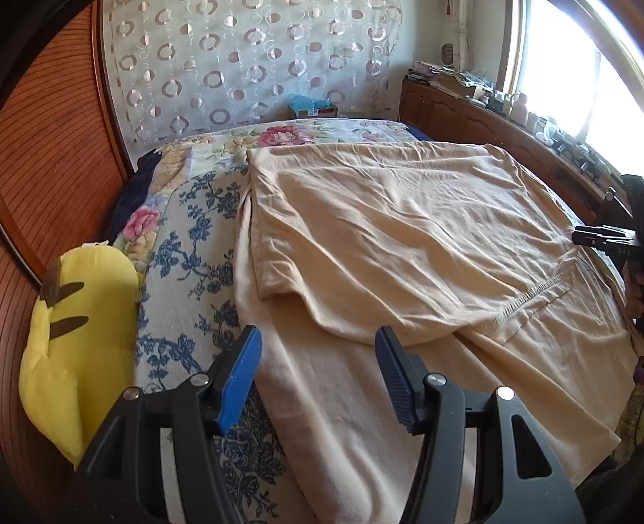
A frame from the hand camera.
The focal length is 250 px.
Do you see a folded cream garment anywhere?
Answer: yes
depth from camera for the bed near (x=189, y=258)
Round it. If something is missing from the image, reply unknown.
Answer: ~19 cm
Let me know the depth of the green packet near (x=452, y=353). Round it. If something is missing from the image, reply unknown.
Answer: unknown
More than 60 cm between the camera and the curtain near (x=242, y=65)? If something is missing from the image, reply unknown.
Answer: yes
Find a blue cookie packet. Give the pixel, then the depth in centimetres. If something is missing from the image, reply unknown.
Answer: unknown
